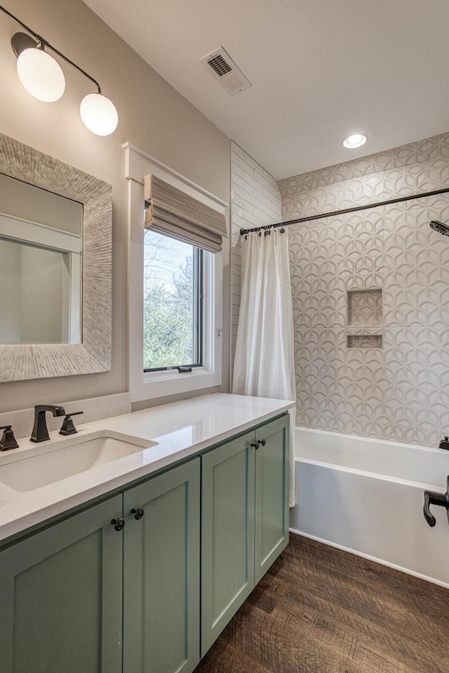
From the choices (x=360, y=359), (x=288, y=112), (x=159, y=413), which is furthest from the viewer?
(x=360, y=359)

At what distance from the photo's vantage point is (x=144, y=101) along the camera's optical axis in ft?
5.54

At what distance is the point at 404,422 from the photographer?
2382 millimetres

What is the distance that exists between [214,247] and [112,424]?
4.25 feet

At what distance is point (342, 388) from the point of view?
104 inches

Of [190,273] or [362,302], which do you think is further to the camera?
[362,302]

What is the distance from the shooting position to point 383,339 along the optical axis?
2.49 meters

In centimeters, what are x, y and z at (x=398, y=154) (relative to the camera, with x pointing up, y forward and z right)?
(137, 246, 131)

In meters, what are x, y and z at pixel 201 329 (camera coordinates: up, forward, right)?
(0.04, 2.21, -0.15)

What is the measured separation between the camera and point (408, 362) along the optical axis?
238cm

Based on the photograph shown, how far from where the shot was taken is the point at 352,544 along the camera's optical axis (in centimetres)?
195

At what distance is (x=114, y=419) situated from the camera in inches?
57.1

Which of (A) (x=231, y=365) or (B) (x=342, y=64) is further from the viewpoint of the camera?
(A) (x=231, y=365)

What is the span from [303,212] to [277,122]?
0.85m

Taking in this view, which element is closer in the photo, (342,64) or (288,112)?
(342,64)

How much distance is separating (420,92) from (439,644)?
9.16 feet

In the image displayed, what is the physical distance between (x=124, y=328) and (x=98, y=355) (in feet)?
0.67

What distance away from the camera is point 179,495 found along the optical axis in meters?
1.08

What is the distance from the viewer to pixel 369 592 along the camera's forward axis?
165 cm

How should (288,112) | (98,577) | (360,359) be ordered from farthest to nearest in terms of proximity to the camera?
(360,359) → (288,112) → (98,577)

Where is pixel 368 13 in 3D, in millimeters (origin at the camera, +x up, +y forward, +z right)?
(1424, 1446, 637)

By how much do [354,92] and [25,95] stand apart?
1718 millimetres

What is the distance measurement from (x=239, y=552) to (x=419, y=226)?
95.1 inches
